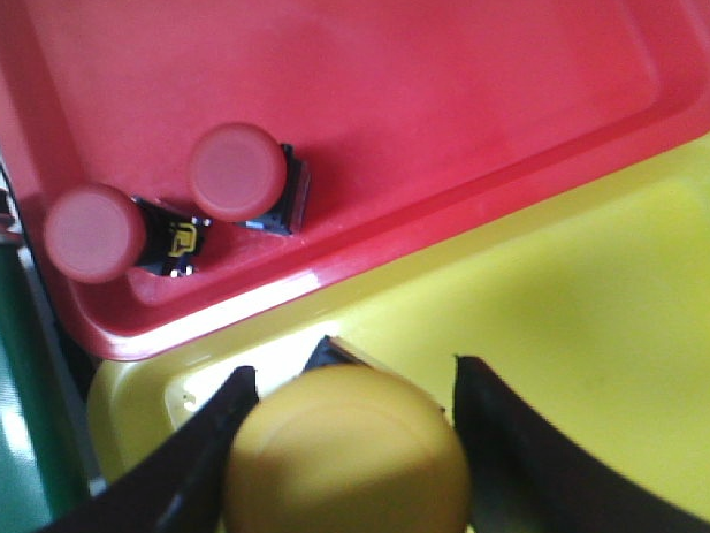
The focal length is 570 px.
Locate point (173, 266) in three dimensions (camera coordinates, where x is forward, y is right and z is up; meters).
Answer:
(0.262, -0.084, 0.000)

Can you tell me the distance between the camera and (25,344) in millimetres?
231

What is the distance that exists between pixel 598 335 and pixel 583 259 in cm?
3.7

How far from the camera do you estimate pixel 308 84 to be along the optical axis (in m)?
0.290

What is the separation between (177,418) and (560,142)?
0.235 m

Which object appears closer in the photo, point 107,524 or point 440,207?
point 107,524

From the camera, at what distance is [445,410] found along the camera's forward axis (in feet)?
0.300

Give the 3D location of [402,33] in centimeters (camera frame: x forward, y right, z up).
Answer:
(28.8, 2.4, 11.9)

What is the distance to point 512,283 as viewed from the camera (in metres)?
0.280

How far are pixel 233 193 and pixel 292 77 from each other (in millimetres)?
108

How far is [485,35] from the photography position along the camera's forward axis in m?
0.284

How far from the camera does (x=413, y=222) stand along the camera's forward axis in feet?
0.834

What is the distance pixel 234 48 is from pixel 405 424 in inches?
10.21

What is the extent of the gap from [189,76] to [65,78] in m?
0.067

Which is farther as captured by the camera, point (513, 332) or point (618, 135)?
point (513, 332)

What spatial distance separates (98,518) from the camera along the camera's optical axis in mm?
67

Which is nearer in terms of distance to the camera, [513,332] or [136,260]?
[136,260]

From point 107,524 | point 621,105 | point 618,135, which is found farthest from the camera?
point 621,105

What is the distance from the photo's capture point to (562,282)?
0.278 m

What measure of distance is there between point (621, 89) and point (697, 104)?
38 millimetres

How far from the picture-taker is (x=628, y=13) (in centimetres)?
27.8

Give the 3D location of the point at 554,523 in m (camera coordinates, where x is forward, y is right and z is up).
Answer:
(0.066, 0.023, -0.029)

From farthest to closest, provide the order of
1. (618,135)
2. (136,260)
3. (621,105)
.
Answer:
1. (621,105)
2. (618,135)
3. (136,260)
